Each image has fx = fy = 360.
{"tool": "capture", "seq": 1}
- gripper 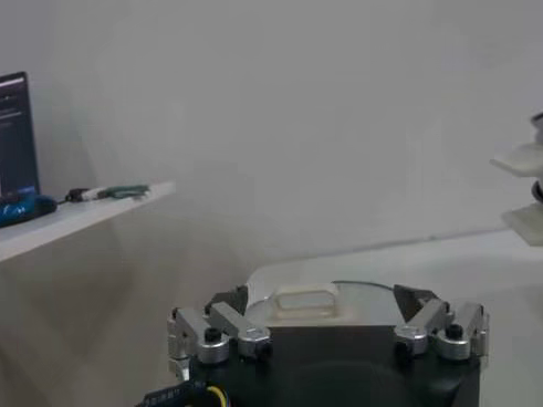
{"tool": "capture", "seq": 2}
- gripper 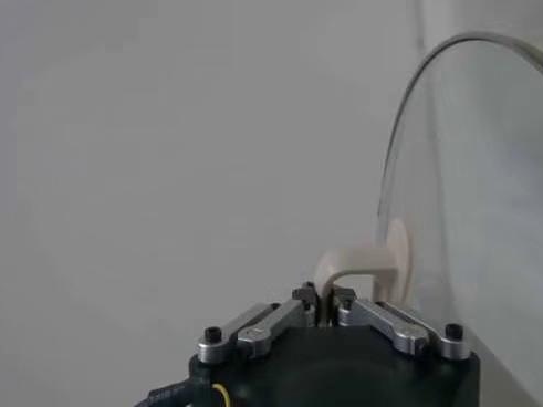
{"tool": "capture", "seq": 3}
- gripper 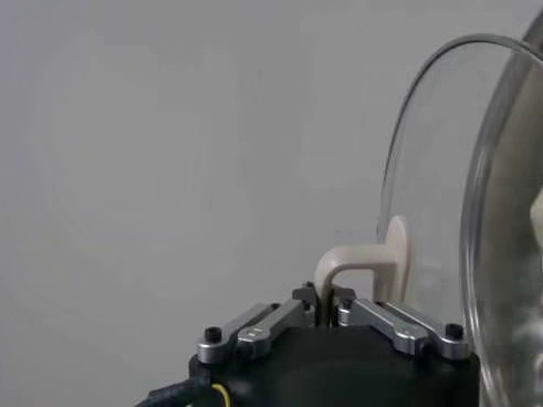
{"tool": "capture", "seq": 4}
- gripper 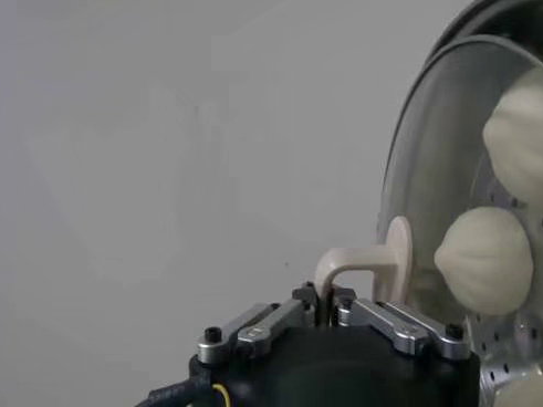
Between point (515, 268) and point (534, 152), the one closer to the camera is point (534, 152).
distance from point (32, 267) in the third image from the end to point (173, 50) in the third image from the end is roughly thirty-five centimetres
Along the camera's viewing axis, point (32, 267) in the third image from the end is fifty-two centimetres out.
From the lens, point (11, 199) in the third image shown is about sixty centimetres away.
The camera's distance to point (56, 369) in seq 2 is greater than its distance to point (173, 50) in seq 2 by eight centimetres.
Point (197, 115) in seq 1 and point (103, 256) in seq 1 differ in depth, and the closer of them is point (197, 115) in seq 1.
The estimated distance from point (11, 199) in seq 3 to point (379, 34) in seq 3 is sixty-two centimetres.
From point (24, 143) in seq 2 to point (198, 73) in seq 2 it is twenty-four centimetres.
